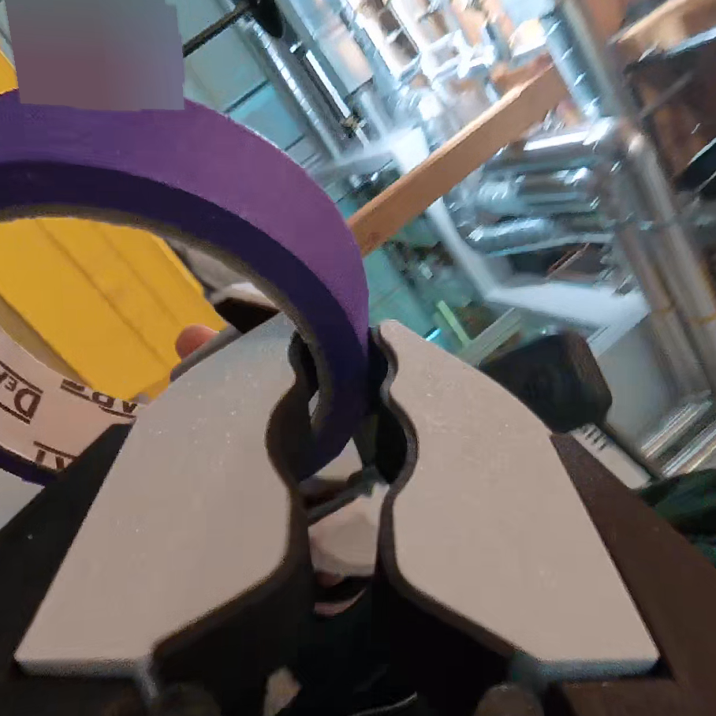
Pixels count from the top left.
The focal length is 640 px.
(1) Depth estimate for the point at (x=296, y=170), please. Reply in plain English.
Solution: Somewhere near 0.114m.
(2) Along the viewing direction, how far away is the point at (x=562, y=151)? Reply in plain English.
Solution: About 2.923m from the camera.
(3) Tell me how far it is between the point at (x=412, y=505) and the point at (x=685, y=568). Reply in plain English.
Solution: About 0.032m, straight-line.
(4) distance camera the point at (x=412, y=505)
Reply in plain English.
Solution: Close to 0.081m.
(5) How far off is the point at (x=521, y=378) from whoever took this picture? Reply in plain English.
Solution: That's 0.274m.
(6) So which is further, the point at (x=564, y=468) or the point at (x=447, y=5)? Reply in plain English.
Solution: The point at (x=447, y=5) is farther.
